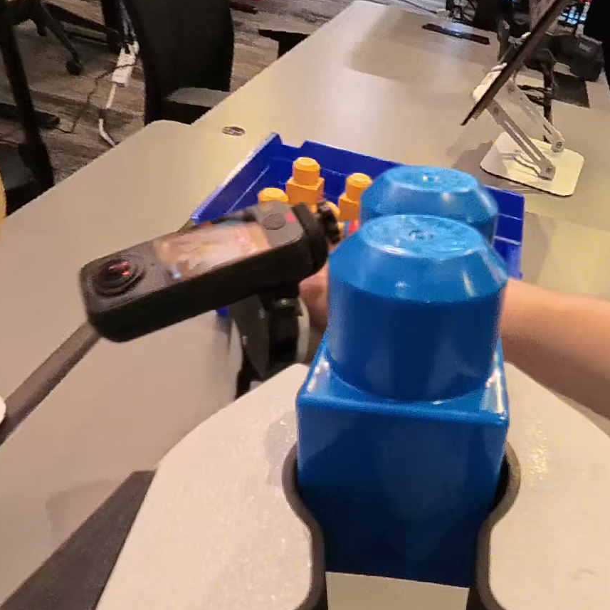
Prompt: So how far away from us is the spot at pixel <528, 39> in this picture? In mm, please.
Response: approximately 799 millimetres

Prompt: How far back from the spot at pixel <160, 421> is the spot at pixel <343, 3> along the optical axis? In mm, please.
Response: approximately 4429 millimetres

Prompt: How much farther from the viewer is the spot at pixel <23, 218> than the spot at pixel <447, 551>? In mm, please.
Response: approximately 597 millimetres

Prompt: How far is the spot at pixel <528, 39> located from the spot at pixel <56, 597>? In mm, please.
Response: approximately 888 millimetres

